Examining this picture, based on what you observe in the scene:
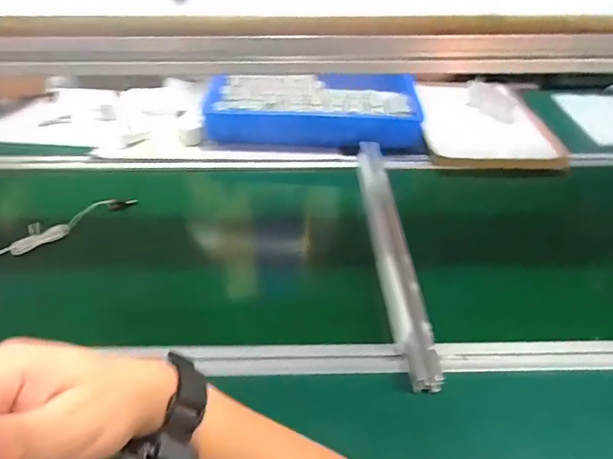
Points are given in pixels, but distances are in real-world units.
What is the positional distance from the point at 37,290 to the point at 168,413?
0.641m

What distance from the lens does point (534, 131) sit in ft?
3.248

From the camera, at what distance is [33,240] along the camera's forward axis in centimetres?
69.5

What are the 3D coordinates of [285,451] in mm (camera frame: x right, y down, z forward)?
(-17, 176, 371)

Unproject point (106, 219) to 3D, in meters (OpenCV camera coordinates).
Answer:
(-0.382, -0.019, 0.877)

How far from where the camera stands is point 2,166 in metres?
0.819

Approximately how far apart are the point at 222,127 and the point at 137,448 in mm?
727

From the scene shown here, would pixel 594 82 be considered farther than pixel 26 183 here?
Yes

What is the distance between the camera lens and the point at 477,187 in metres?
1.123

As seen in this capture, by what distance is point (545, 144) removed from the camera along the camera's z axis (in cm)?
96.2

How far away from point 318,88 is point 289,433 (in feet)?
2.649

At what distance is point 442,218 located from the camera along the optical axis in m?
1.210

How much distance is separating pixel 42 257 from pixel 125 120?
33.4cm

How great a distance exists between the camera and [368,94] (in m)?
0.989

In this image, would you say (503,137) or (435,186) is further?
(435,186)

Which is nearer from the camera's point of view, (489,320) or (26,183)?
(26,183)

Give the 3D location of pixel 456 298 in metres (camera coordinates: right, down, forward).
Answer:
(0.387, 0.178, 1.230)

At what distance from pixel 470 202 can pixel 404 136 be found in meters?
0.311

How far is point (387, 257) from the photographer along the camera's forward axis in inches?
25.55

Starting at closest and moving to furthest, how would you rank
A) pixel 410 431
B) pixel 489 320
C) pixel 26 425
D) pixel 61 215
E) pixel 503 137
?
1. pixel 26 425
2. pixel 410 431
3. pixel 61 215
4. pixel 503 137
5. pixel 489 320

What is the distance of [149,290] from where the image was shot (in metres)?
0.924

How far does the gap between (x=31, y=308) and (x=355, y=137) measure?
68.1 centimetres

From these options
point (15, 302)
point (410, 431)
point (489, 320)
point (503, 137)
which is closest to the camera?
point (410, 431)
